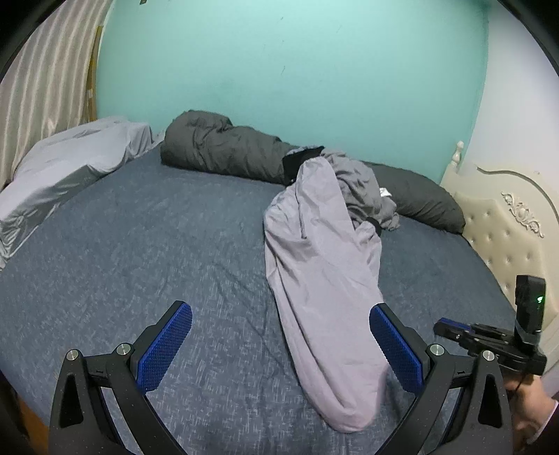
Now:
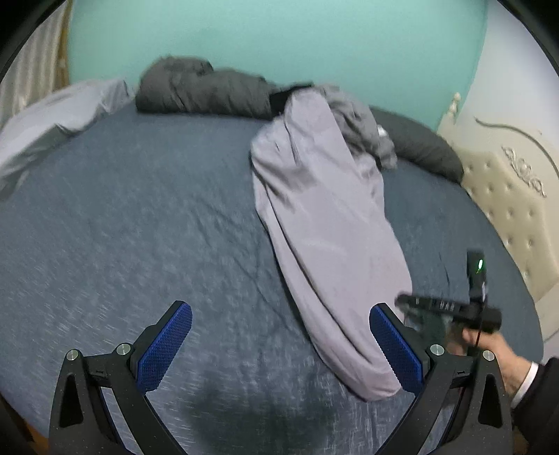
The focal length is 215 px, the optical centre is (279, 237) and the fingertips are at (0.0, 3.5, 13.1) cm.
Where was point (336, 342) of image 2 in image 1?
[318, 387]
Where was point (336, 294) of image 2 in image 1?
[325, 349]
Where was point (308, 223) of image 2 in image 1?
[307, 292]
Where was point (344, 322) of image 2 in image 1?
[327, 371]
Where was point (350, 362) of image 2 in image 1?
[329, 402]
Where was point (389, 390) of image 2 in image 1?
[356, 426]
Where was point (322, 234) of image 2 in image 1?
[318, 301]
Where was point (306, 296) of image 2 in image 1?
[300, 350]
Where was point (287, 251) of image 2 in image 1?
[289, 314]
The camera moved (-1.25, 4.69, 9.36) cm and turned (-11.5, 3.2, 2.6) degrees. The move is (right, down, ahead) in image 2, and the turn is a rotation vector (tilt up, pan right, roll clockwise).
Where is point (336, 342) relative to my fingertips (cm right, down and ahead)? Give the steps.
Same point in image 1: (318, 387)
Lens distortion: too large to triangulate
Depth by eye ≈ 25.5 cm
Right of the camera ≈ 7.5 cm
Down from the camera ≈ 14.0 cm
From the fingertips = (right, down, depth) − fingertips = (7.5, 14.0, 25.5) − (0.0, 3.5, 13.1) = (7.5, 10.5, 12.4) cm
Between the fingers? no
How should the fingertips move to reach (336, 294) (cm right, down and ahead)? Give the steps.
Same point in image 1: (325, 349)
Lens distortion: too large to triangulate
Depth by eye ≈ 28.4 cm
Right of the camera ≈ 7.9 cm
Down from the camera ≈ 8.0 cm
From the fingertips = (right, down, depth) − fingertips = (7.9, 8.0, 28.4) − (0.0, 3.5, 13.1) = (7.9, 4.5, 15.3) cm
Between the fingers? no
